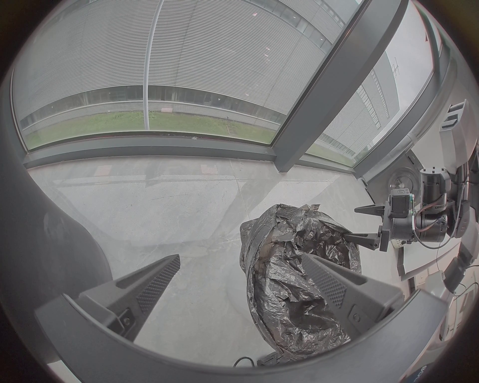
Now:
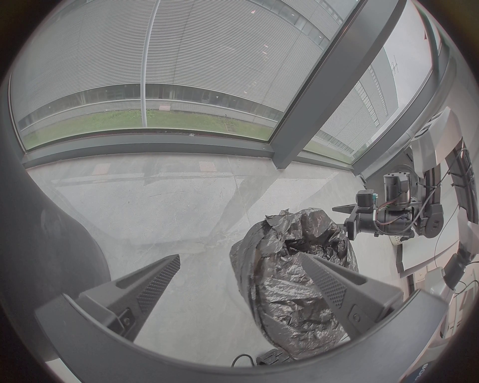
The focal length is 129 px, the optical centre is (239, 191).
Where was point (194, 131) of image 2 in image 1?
[197, 134]
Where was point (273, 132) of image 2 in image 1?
[275, 135]
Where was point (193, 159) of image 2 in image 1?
[196, 162]
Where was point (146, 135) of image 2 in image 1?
[149, 138]
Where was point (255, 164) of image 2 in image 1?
[257, 167]
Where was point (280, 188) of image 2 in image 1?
[282, 192]
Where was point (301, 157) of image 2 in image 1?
[303, 161]
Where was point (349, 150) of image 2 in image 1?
[351, 153]
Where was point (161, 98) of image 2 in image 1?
[164, 100]
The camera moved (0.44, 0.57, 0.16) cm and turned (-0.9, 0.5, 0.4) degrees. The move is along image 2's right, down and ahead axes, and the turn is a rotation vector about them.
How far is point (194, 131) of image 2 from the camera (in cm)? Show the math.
In image 1: (197, 134)
Lens distortion: too large to triangulate
Estimated depth ≈ 50.8 cm
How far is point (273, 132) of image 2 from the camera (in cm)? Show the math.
In image 1: (275, 135)
Lens distortion: small
With the camera's turn undone = (275, 135) rotated by (0.9, -0.5, -0.4) degrees = (274, 132)
Shift in x = 274 - 273 = 1 px, too small to triangulate
Estimated depth ≈ 62.2 cm
